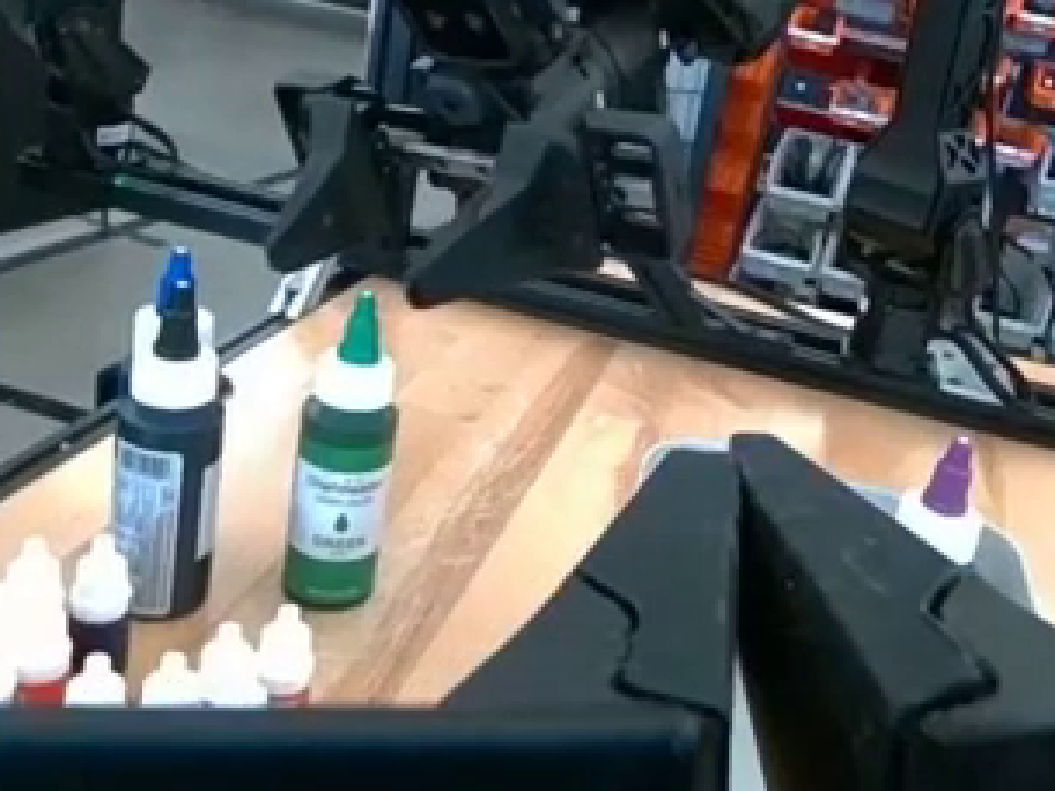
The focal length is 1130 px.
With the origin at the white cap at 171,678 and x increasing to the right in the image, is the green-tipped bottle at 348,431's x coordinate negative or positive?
positive
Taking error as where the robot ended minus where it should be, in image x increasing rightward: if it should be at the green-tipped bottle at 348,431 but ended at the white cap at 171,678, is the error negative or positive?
negative
